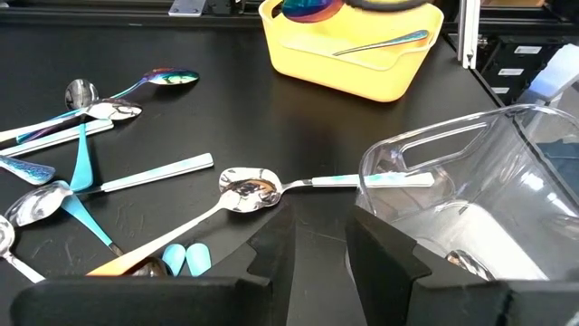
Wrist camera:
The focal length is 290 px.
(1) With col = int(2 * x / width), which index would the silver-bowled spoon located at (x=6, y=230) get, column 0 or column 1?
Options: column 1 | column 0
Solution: column 0
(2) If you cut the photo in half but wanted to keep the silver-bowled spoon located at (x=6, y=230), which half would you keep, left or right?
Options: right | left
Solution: left
